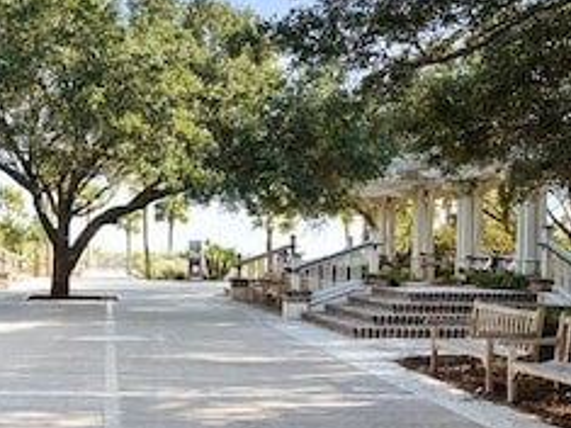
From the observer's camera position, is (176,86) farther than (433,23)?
Yes

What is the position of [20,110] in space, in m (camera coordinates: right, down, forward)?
(-6.67, -2.64, 24.34)

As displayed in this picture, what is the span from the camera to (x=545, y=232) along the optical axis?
68.5 feet

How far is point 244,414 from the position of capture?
8742 mm

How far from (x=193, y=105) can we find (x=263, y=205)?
10.2 ft

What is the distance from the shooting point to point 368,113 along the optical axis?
1181cm

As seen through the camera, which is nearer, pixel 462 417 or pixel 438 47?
pixel 462 417

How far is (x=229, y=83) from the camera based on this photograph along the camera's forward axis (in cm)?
2556

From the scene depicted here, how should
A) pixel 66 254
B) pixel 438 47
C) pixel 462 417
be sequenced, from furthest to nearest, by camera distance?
pixel 66 254
pixel 438 47
pixel 462 417

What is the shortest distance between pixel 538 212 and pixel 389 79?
36.0ft

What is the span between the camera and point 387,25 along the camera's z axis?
9.26 meters

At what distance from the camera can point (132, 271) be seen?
57196mm

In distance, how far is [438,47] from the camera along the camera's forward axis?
1055 centimetres

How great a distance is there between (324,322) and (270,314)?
3337mm

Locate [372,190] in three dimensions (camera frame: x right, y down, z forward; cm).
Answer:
(241, -64, 2933)

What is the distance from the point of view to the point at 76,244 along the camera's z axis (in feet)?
89.8

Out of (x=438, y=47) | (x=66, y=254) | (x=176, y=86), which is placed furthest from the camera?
(x=66, y=254)

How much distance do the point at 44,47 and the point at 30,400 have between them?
15698 mm

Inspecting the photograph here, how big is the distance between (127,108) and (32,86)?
2.65m

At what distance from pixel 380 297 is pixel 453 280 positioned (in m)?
3.76

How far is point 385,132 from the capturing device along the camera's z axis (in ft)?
43.2

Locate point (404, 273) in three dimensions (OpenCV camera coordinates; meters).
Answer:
(2.84, 1.49, 25.13)
